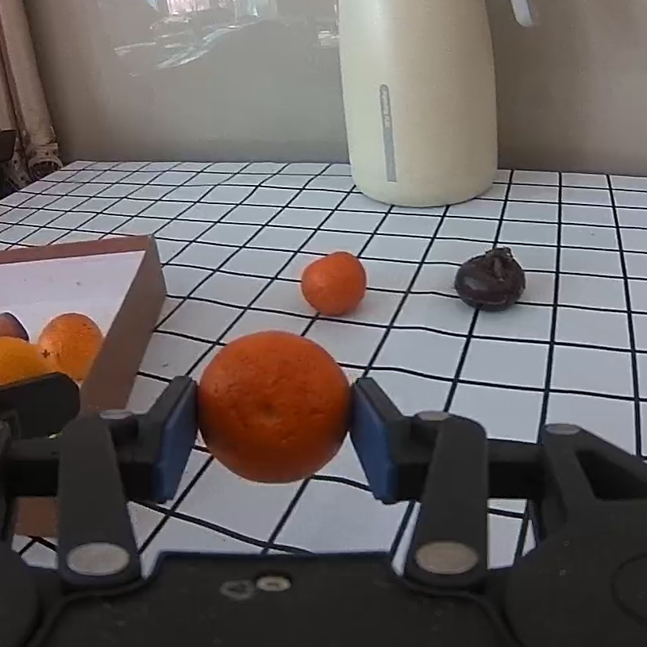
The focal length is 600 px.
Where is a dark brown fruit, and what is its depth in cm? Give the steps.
Position in the image: (489, 282)
Edge pixels: (477, 256), (503, 309)
Size in the image = sqrt((503 - 477)^2 + (309 - 256)^2) = 59 px
Physical size ≈ 3.5 cm
Distance = focal length * physical size / size in the image = 600 * 3.5 / 59 = 35.6 cm
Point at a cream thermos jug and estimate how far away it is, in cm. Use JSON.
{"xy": [418, 71], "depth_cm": 44.0}
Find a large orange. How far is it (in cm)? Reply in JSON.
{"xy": [0, 361], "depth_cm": 17.4}
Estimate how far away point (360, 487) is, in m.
0.24
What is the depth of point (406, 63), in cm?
44.0
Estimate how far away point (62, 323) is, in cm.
32.3
